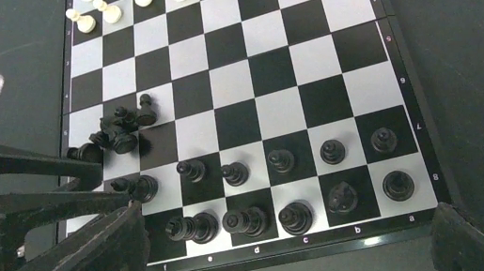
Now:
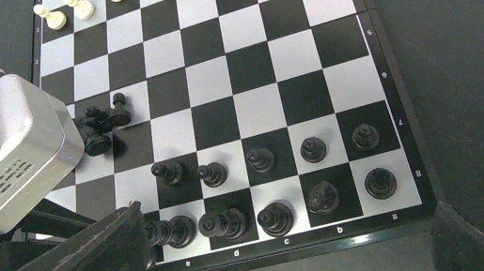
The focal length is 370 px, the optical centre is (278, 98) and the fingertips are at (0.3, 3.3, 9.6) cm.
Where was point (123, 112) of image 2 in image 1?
[149, 112]
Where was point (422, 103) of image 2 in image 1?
[440, 108]
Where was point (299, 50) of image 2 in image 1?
[319, 55]
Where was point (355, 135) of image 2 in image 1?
[374, 138]
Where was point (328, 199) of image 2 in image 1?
[347, 199]
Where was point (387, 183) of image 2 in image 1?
[405, 185]
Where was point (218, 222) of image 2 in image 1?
[241, 219]
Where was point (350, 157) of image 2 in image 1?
[368, 159]
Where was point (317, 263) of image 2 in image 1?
[335, 262]
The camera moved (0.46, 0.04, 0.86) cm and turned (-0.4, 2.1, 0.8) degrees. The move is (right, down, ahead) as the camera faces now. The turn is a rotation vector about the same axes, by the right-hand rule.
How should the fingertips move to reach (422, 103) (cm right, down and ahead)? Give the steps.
In image 1: (440, 108)
Lens distortion: small
Without the rotation = (440, 108) rotated by (0.4, -2.1, -0.8) degrees = (424, 103)
Disparity in x = 424 - 422 = 2 px, too small to triangulate
Depth by eye ≈ 23.5 cm
Right of the camera = (x - centre x) × depth / focal length = (422 - 278) × 23.5 / 370 = 9.1 cm
Down from the camera = (y - centre y) × depth / focal length = (103 - 98) × 23.5 / 370 = 0.3 cm
Offset = (right, down, depth) - fingertips = (9.1, 0.3, 23.5) - (0.3, 3.3, 9.6) = (8.8, -3.0, 13.9) cm
Between the fingers? no
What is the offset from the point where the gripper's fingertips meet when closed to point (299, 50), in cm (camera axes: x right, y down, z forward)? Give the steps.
In image 1: (319, 55)
Lens distortion: small
Without the rotation = (319, 55) rotated by (0.4, -2.1, -0.8) degrees = (305, 52)
Disparity in x = 305 - 299 = 6 px, too small to triangulate
Depth by eye ≈ 25.0 cm
Right of the camera = (x - centre x) × depth / focal length = (299 - 278) × 25.0 / 370 = 1.4 cm
Down from the camera = (y - centre y) × depth / focal length = (50 - 98) × 25.0 / 370 = -3.2 cm
Offset = (right, down, depth) - fingertips = (1.4, -3.2, 25.0) - (0.3, 3.3, 9.6) = (1.1, -6.5, 15.4) cm
Between the fingers? no
